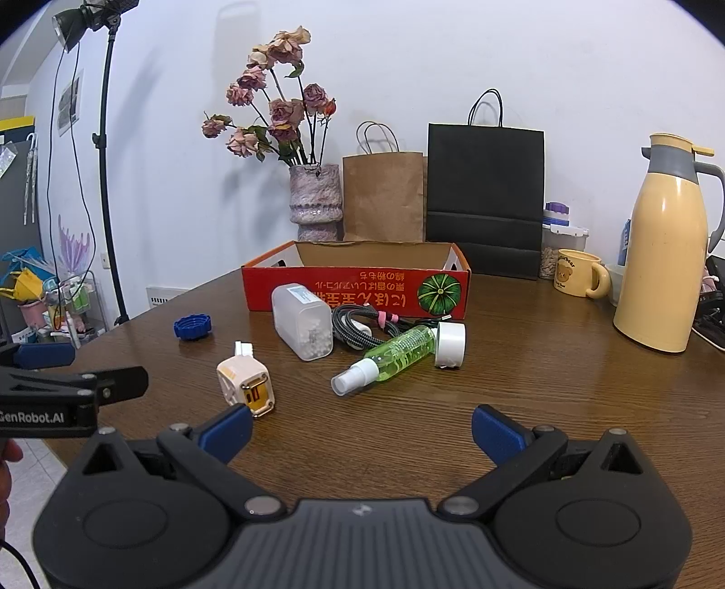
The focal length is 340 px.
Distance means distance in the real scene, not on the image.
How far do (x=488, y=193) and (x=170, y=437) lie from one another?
722mm

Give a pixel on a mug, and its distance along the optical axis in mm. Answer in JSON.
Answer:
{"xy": [578, 273], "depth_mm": 559}

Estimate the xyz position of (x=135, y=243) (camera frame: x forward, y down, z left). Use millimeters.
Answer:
(1230, -379, 1027)

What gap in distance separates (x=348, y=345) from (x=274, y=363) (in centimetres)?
9.0

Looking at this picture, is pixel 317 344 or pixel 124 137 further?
pixel 124 137

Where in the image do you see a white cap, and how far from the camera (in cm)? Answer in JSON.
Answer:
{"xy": [451, 344], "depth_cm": 32.5}

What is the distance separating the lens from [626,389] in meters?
0.286

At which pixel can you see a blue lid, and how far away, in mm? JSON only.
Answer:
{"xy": [193, 327], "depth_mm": 424}

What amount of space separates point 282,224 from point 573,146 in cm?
84.6

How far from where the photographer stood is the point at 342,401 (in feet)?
0.987

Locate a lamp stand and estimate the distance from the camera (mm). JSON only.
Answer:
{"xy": [103, 173], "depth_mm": 698}

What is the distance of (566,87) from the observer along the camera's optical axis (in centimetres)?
55.6

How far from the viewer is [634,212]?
36.5 cm

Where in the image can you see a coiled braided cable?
[358, 323]

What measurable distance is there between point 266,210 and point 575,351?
0.912 metres

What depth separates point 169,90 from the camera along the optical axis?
0.891m

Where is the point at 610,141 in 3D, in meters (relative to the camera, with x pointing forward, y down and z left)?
(0.569, -0.462, -0.612)

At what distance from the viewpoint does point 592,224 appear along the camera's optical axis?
2.214ft

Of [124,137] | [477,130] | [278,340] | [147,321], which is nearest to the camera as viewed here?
[278,340]

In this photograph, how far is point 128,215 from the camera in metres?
1.188

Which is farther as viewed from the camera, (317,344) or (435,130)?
(435,130)

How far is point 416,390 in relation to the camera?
0.315 m

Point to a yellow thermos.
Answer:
(666, 244)
